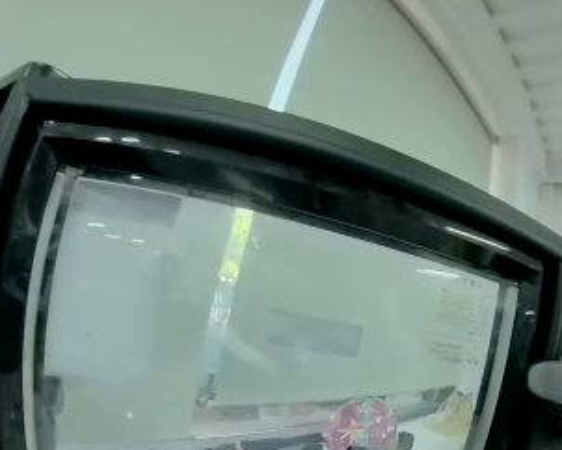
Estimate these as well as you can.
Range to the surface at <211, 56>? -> Approximately 81.1 cm.
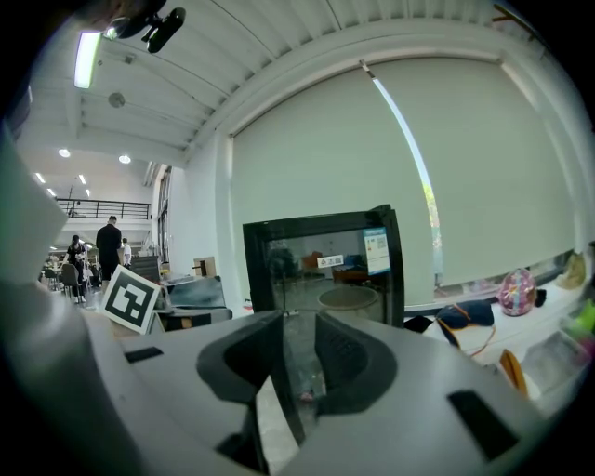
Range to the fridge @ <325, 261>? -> Approximately 30.1 cm.
